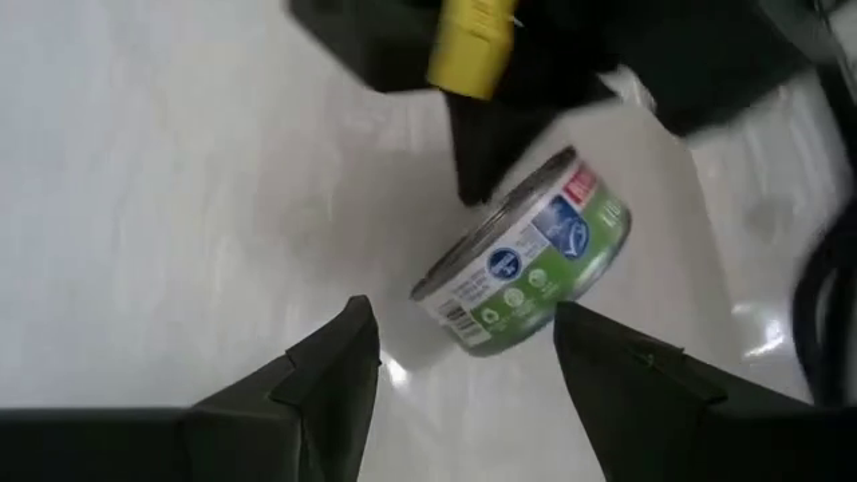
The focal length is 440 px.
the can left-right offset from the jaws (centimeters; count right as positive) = +1.9
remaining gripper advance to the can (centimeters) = 2.7
